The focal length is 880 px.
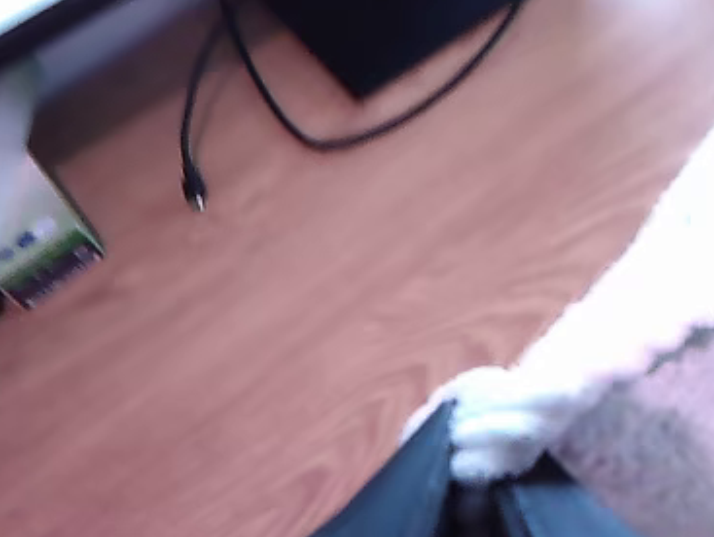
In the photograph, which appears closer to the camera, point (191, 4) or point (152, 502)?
point (152, 502)

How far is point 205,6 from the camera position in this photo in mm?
583

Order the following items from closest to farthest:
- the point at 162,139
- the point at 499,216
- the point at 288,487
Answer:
the point at 288,487
the point at 499,216
the point at 162,139

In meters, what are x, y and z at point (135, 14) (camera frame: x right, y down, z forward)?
(-0.140, -0.162, 0.572)

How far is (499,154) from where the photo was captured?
45.6cm

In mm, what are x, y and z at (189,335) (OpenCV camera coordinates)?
(-82, 33, 448)

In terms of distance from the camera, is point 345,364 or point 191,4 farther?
point 191,4

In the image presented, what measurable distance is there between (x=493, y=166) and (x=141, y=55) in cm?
25.5

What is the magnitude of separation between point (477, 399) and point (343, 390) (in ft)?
0.98

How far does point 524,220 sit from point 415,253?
57 mm

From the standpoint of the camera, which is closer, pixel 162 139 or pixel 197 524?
pixel 197 524

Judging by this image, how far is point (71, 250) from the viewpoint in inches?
18.70

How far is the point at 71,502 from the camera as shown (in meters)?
0.42

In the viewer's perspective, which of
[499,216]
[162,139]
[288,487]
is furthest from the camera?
[162,139]

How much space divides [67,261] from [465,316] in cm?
21.4

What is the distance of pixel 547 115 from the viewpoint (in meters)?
0.46

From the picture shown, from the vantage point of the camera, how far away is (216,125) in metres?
0.52

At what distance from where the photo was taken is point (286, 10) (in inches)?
21.51

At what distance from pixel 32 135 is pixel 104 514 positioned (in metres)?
0.26

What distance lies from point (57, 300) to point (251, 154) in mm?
128

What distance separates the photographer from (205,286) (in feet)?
1.51

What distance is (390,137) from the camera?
1.580ft

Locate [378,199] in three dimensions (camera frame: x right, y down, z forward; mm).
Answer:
(11, -36, 462)
